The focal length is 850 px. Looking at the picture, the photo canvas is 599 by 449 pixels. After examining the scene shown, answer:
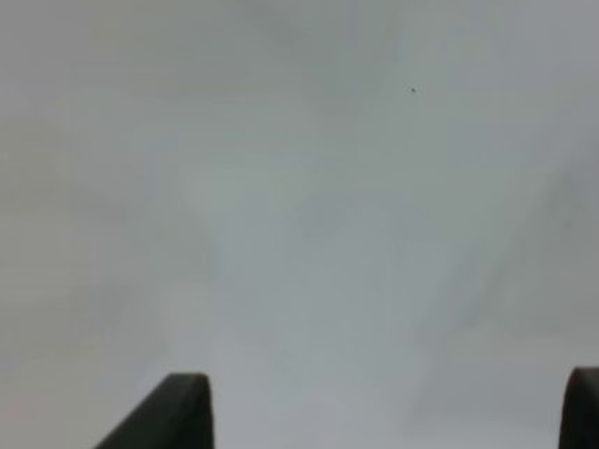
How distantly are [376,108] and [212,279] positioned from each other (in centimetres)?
7.0

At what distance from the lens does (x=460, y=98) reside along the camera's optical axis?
250mm

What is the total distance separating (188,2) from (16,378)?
0.122 metres

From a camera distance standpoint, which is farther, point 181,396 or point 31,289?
point 31,289

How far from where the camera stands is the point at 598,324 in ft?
0.762

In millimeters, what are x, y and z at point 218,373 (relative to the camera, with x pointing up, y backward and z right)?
(-42, -243, -23)

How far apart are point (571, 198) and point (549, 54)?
0.045 metres

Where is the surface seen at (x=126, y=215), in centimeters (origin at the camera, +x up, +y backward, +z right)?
(0.3, -25.6, -5.1)

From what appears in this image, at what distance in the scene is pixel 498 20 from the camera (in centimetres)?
25.4

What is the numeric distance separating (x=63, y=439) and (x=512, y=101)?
0.160 m

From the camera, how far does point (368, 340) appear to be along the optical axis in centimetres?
24.0

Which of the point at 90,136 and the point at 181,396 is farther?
the point at 90,136

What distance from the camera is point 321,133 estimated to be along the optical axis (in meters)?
0.253

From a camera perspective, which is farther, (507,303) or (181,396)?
(507,303)

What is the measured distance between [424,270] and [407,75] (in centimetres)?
5.9

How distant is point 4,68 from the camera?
0.269 metres

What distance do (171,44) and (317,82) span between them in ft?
0.153

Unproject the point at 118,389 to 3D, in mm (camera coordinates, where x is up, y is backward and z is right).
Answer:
(-46, -246, -51)

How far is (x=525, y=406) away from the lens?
0.757 feet

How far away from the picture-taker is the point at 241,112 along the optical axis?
0.846 ft

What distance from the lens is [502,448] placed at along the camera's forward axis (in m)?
0.229
